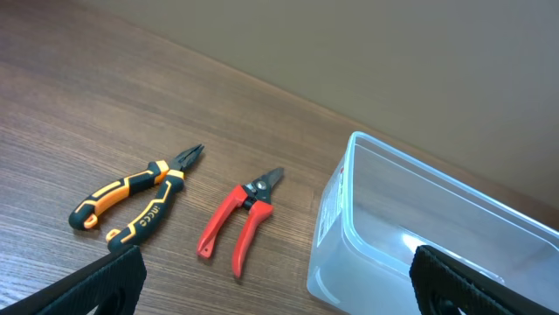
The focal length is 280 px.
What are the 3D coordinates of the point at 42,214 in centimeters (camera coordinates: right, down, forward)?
(-19.4, 4.6, 22.9)

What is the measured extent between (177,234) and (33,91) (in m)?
0.25

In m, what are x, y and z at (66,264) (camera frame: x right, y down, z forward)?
(-0.159, 0.079, 0.209)

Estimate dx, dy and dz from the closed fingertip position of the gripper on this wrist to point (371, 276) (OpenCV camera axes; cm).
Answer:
(7.0, 5.5, 11.7)

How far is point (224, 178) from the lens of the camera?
342mm

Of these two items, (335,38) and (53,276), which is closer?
(53,276)

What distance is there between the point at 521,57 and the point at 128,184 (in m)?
0.69

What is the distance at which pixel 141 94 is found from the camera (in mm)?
403

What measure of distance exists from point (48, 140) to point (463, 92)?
693 mm

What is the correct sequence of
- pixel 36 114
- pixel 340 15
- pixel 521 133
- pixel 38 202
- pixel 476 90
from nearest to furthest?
1. pixel 38 202
2. pixel 36 114
3. pixel 340 15
4. pixel 476 90
5. pixel 521 133

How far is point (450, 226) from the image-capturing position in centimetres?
36.8

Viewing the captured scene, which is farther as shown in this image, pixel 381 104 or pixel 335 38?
pixel 381 104

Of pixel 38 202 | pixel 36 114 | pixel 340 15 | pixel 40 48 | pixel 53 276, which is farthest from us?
pixel 340 15

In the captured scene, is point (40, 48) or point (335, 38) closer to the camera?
point (40, 48)

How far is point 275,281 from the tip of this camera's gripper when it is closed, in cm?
19.0

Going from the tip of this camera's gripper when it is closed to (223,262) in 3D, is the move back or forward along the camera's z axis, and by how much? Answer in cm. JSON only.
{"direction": "forward", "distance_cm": 16.6}

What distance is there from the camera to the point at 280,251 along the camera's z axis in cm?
29.4

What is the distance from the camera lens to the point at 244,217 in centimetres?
31.0

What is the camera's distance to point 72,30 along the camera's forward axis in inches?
18.26

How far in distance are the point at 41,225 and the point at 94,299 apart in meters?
0.21

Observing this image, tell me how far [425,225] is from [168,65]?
1.591 feet

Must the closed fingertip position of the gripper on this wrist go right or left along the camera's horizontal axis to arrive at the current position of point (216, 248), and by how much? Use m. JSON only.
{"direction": "left", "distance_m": 0.060}

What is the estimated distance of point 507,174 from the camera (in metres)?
0.69

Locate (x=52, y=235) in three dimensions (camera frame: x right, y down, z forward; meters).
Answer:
(-0.179, 0.061, 0.220)

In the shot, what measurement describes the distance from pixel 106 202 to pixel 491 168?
79.5cm

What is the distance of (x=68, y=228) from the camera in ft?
0.75

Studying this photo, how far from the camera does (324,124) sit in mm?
566
